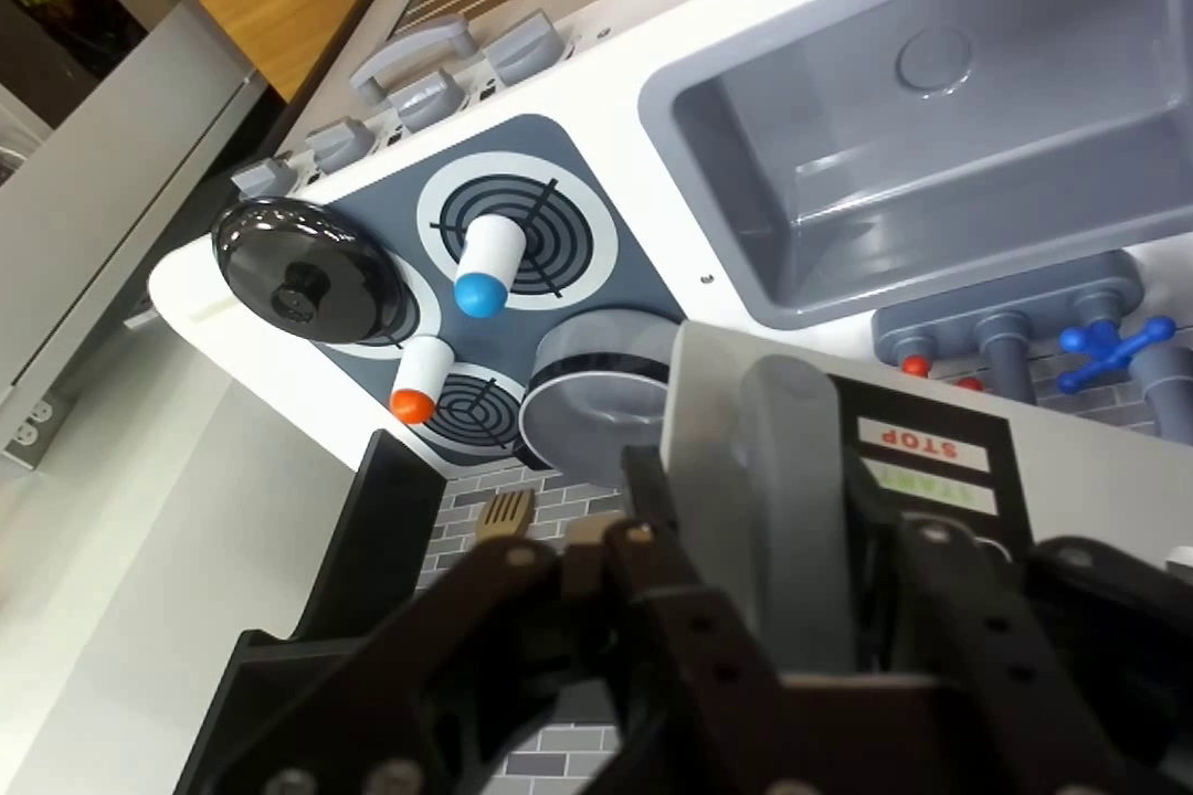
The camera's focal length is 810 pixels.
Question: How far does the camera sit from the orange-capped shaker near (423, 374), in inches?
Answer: 21.4 inches

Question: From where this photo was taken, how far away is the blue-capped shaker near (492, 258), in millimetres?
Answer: 450 millimetres

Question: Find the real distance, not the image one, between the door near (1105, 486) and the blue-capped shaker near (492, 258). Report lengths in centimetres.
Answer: 32.6 centimetres

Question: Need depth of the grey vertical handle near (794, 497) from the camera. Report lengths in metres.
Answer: 0.153 metres

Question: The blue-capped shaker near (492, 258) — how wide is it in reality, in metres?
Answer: 0.033 metres

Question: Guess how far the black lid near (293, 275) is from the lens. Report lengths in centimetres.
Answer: 50.5 centimetres

